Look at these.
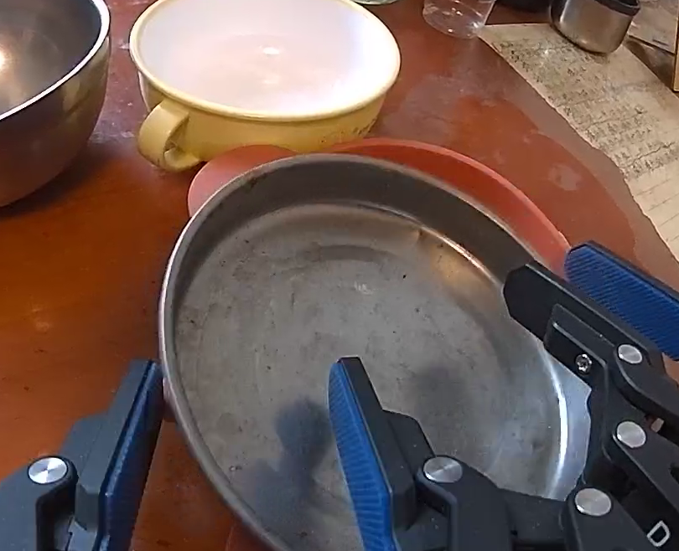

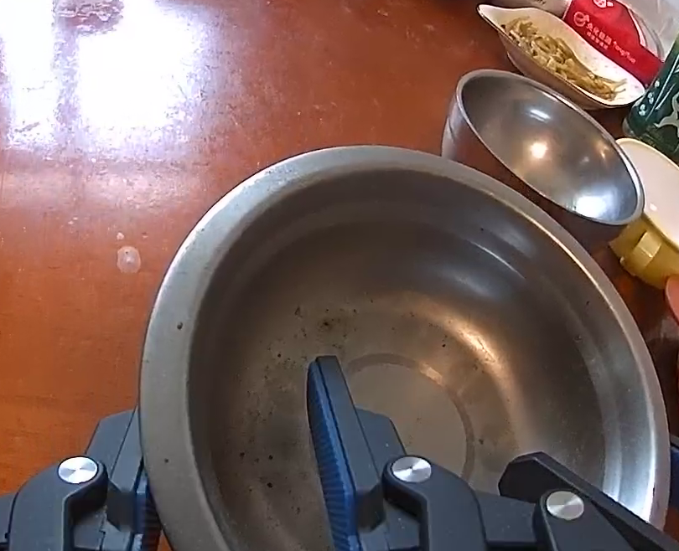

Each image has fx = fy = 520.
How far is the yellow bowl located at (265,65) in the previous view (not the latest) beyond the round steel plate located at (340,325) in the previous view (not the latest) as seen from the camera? 0.078 meters
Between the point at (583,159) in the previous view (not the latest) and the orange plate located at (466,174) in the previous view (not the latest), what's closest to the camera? The orange plate located at (466,174) in the previous view (not the latest)
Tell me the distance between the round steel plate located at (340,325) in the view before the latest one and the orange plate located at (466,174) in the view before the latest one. 0.081 meters
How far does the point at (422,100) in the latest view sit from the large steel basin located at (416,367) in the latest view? 0.248 meters
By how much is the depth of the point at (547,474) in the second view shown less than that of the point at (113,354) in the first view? 0.050 meters
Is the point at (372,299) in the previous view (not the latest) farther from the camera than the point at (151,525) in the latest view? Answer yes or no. Yes
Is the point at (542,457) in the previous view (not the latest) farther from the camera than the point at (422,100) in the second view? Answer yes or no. No
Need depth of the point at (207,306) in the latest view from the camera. 0.101 meters
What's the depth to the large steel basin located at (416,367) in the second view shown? 0.153 meters
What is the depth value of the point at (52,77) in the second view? 0.257 meters
